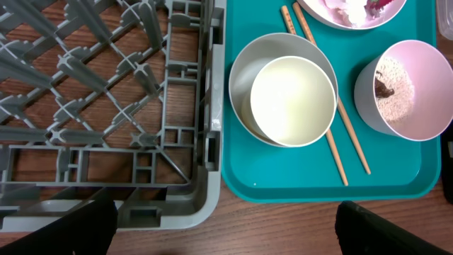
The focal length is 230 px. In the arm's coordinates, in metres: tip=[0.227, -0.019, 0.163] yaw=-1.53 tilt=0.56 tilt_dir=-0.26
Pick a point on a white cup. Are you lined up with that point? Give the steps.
White cup: at (290, 102)
Spot straight below the gripper: (207, 182)
Offset right in the image ≈ 0.071 m
Offset up in the image ≈ 0.064 m
Image right, in the arm's axes = (cos(yaw), sin(yaw)) = (cos(-1.53), sin(-1.53)) = (0.041, -0.999)
Image up, in the arm's axes = (-sin(yaw), cos(yaw)) = (0.999, 0.041)
Move = offset right · image right + offset up · image up = 0.071 · (0.041, -0.999) + 0.064 · (0.999, 0.041) = (0.067, -0.068) m
Goal = tip + move = (0.227, -0.019) + (0.067, -0.068) = (0.294, -0.087) m
Length of the move = √(0.067² + (-0.068)²) = 0.095 m
Lined up (within 0.02 m)? 0.095 ≥ 0.02, so no
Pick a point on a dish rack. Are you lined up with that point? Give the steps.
Dish rack: at (177, 212)
Spot straight below the gripper: (207, 182)
Offset right in the image ≈ -0.021 m
Offset up in the image ≈ -0.022 m
Image right, in the arm's axes = (cos(yaw), sin(yaw)) = (cos(-1.53), sin(-1.53)) = (0.041, -0.999)
Image up, in the arm's axes = (-sin(yaw), cos(yaw)) = (0.999, 0.041)
Move = offset right · image right + offset up · image up = -0.021 · (0.041, -0.999) + (-0.022) · (0.999, 0.041) = (-0.023, 0.020) m
Goal = tip + move = (0.227, -0.019) + (-0.023, 0.020) = (0.204, 0.001) m
Length of the move = √((-0.023)² + 0.020²) = 0.030 m
Lined up (within 0.02 m)? 0.030 ≥ 0.02, so no
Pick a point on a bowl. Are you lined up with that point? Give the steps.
Bowl: at (427, 120)
Spot straight below the gripper: (207, 182)
Offset right in the image ≈ 0.286 m
Offset up in the image ≈ 0.061 m
Image right, in the arm's axes = (cos(yaw), sin(yaw)) = (cos(-1.53), sin(-1.53)) = (0.041, -0.999)
Image up, in the arm's axes = (-sin(yaw), cos(yaw)) = (0.999, 0.041)
Move = offset right · image right + offset up · image up = 0.286 · (0.041, -0.999) + 0.061 · (0.999, 0.041) = (0.073, -0.283) m
Goal = tip + move = (0.227, -0.019) + (0.073, -0.283) = (0.300, -0.302) m
Length of the move = √(0.073² + (-0.283)²) = 0.292 m
Lined up (within 0.02 m)? 0.292 ≥ 0.02, so no
